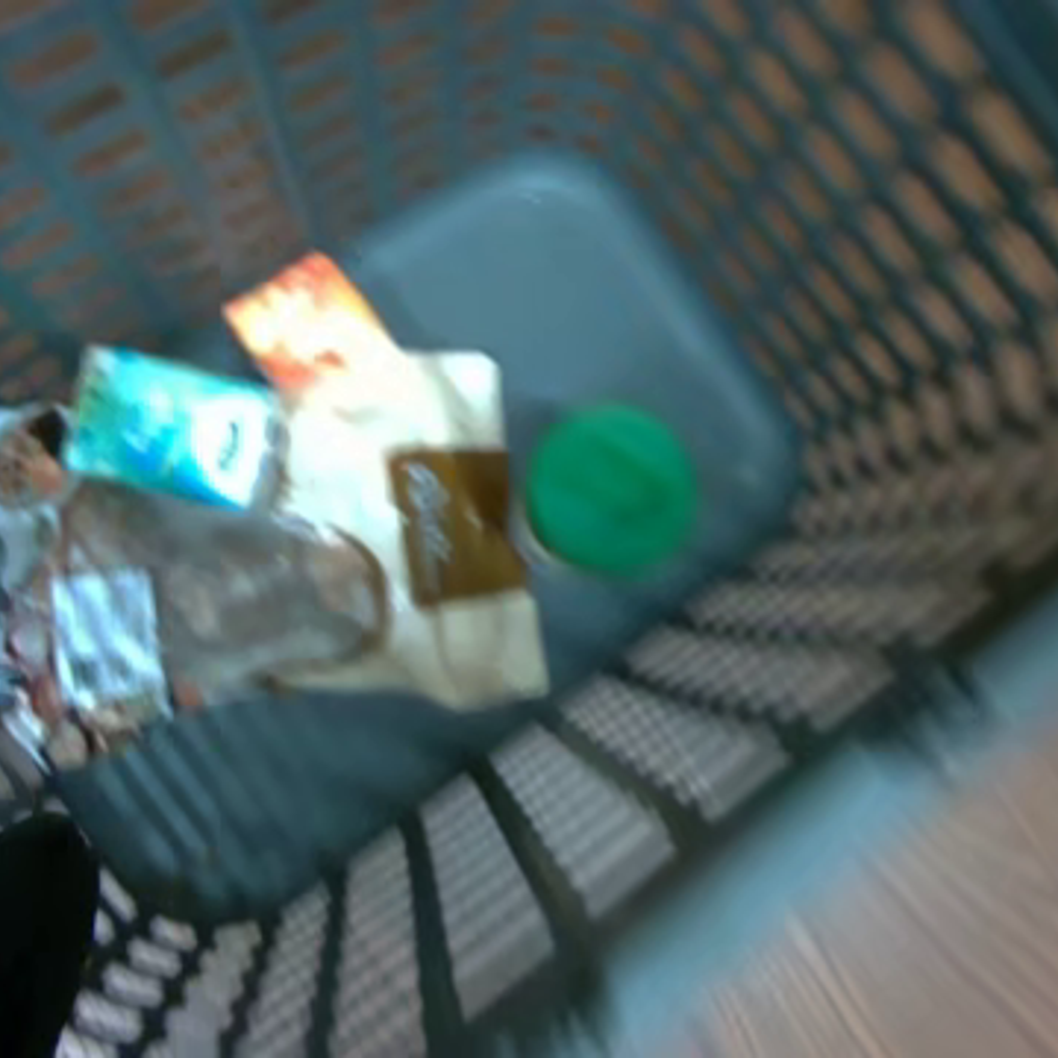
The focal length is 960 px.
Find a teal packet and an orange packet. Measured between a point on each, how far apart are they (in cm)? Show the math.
Teal packet: pixel (174, 430), depth ≈ 37.3 cm
Orange packet: pixel (307, 324), depth ≈ 41.4 cm
Gap in the image plane ≈ 6.4 cm
Depth gap = 41.4 − 37.3 = 4.1 cm
Distance = √(gap in the image plane² + depth gap²) = √(6.4² + 4.1²) = 7.6 cm
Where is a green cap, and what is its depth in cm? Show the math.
Location: (612, 489)
Edge pixels: (527, 489), (695, 489)
Apparent size = 695 − 527 = 168 px
Physical size ≈ 6.5 cm
Depth = focal length × physical size / apparent size = 960 × 6.5 / 168 = 37.1 cm
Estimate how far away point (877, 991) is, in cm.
48.2
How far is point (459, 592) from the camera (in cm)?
41.7
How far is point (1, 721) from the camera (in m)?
0.38
